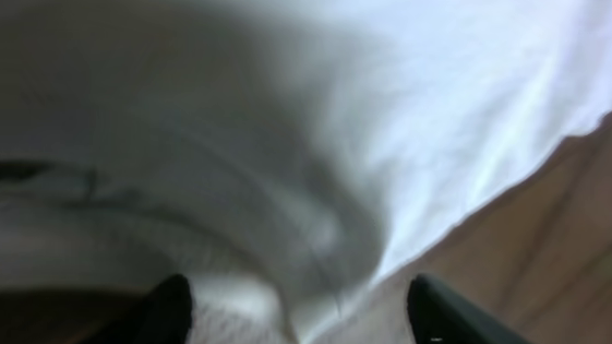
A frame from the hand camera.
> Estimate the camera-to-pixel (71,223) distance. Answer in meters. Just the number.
0.08
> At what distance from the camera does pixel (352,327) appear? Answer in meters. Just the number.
0.12
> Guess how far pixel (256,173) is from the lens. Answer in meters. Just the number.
0.10
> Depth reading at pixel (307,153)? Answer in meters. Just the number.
0.10
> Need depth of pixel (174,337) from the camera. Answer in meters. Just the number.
0.08
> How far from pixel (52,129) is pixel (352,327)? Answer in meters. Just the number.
0.11
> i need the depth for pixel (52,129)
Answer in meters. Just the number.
0.08
